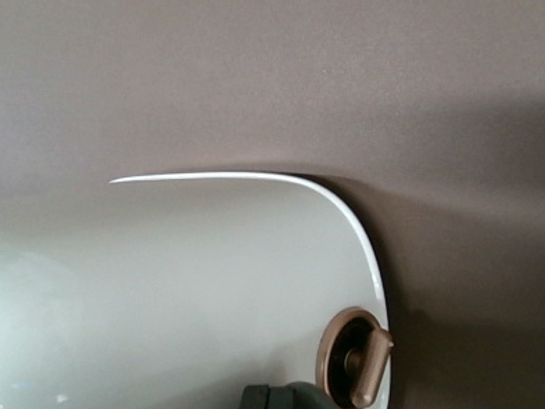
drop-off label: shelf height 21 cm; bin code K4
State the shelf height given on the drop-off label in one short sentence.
The shelf height is 21 cm.
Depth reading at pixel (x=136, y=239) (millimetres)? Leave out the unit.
166
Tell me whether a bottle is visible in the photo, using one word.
No
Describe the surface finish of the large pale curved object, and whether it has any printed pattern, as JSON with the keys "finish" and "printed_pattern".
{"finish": "smooth and glossy", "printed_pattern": false}
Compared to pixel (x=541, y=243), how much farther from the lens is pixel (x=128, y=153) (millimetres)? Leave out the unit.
175
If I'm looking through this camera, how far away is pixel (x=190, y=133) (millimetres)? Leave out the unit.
310
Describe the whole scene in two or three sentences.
A glossy, pale object with a rounded corner and a bright white rim fills the lower left of the view. A copper-coloured round fitting with a raised grip sits near its right edge, with a dark object at the bottom of the frame. Behind it is a plain brownish surface, with darker shadows on the right.
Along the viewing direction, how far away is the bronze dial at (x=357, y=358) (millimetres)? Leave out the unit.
193
